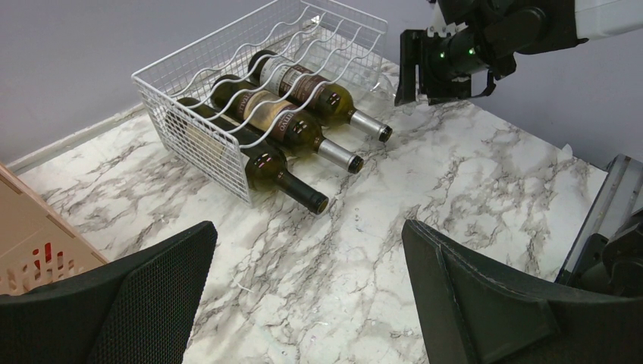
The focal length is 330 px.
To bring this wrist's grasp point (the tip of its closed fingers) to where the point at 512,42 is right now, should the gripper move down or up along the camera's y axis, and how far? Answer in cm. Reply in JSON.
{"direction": "up", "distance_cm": 16.2}

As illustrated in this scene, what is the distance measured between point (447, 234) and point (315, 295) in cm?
21.6

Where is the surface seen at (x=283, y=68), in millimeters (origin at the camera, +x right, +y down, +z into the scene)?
(-74, -210, 587)

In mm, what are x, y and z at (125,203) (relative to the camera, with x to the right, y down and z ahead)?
(-302, 27, 494)

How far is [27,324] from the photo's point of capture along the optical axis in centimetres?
5.3

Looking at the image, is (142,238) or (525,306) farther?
(142,238)

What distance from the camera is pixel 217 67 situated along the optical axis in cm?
72.0

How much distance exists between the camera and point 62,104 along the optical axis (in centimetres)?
54.5

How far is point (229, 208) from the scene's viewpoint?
498 mm

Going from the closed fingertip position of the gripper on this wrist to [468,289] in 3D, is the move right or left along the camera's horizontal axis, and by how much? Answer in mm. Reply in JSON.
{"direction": "right", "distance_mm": 46}

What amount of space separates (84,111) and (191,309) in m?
0.617

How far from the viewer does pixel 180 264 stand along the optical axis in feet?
0.363

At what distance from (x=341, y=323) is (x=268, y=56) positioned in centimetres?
45.6

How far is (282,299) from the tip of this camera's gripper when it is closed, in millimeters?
302

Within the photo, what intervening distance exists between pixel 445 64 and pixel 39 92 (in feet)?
2.015

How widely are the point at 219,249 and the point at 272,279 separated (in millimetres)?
88

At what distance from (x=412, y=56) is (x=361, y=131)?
0.170m

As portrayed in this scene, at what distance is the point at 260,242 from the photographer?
46.6 cm

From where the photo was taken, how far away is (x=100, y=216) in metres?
0.479

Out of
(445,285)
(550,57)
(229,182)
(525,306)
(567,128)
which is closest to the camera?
(525,306)

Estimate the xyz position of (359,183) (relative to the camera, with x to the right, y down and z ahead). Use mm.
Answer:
(57, -5, 538)

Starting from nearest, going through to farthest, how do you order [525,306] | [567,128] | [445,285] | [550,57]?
[525,306] → [445,285] → [550,57] → [567,128]

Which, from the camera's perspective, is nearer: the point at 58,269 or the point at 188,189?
the point at 58,269

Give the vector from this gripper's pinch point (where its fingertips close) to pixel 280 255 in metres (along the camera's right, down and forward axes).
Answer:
(-0.054, 0.077, 0.307)

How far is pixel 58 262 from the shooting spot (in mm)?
323

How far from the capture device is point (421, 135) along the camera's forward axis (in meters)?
0.613

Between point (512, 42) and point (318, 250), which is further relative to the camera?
point (318, 250)
